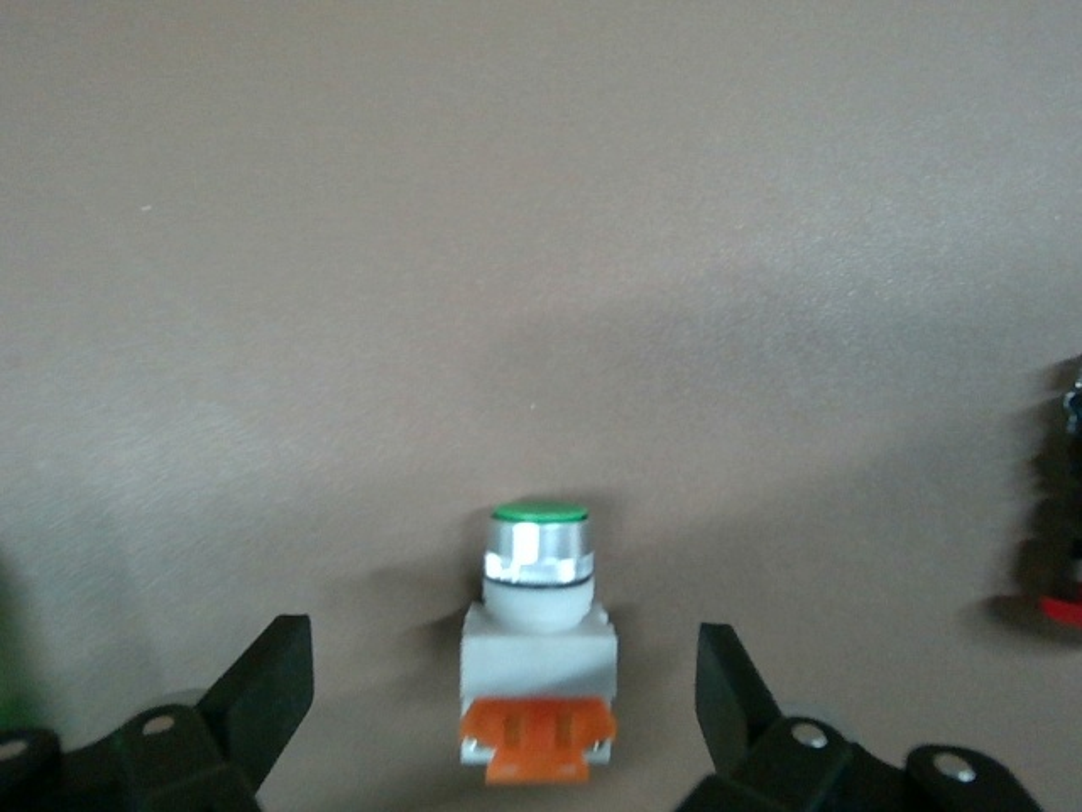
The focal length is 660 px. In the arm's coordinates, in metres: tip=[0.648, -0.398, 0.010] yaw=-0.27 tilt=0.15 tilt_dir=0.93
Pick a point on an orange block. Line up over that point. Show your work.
Orange block: pixel (538, 740)
Where the gripper would land: (505, 661)
Gap right in the picture ≈ 0.007 m
Gap up in the picture ≈ -0.014 m
Picture right, in the arm's axes = (cos(yaw), sin(yaw)) = (cos(-0.27), sin(-0.27)) = (0.964, -0.267)
Picture up, in the arm's axes = (-sin(yaw), cos(yaw)) = (0.267, 0.964)
Move = gap right · picture right + gap up · picture up = 0.007 · (0.964, -0.267) + (-0.014) · (0.267, 0.964) = (0.003, -0.015) m
Target = tip + move = (0.648, -0.398) + (0.003, -0.015) = (0.651, -0.413) m
Distance to move = √(0.003² + (-0.015)²) = 0.015 m
Already lined up (within 0.02 m)? 0.015 < 0.02, so yes
